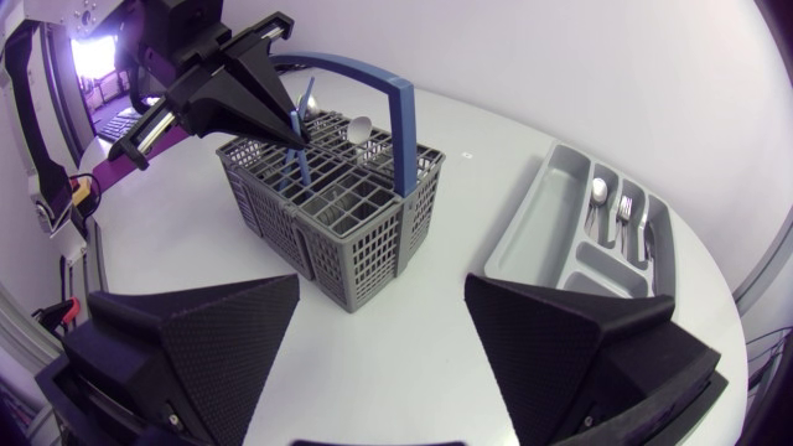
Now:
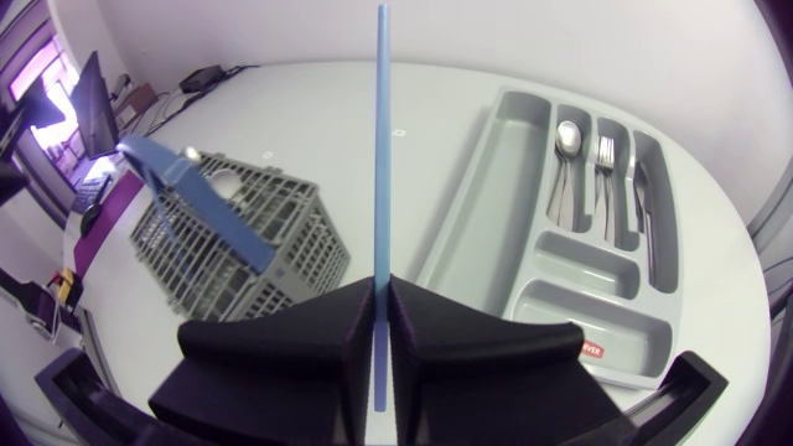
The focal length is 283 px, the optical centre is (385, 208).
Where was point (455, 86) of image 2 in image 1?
[512, 133]
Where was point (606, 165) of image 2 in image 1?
[624, 216]
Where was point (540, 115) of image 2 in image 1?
[579, 170]
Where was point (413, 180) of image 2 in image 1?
[479, 191]
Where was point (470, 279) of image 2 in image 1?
[524, 268]
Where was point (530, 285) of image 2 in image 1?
[573, 275]
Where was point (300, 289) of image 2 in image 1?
[408, 232]
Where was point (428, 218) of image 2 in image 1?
[491, 221]
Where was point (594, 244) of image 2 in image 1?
[616, 258]
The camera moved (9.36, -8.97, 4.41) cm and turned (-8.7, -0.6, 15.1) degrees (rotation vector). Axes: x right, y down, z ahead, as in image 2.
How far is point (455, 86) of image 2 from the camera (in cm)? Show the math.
Same point in image 1: (512, 133)
Lens distortion: too large to triangulate
Depth: about 50.1 cm
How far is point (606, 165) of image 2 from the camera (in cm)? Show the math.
Same point in image 1: (624, 216)
Lens distortion: too large to triangulate
Depth: about 31.0 cm
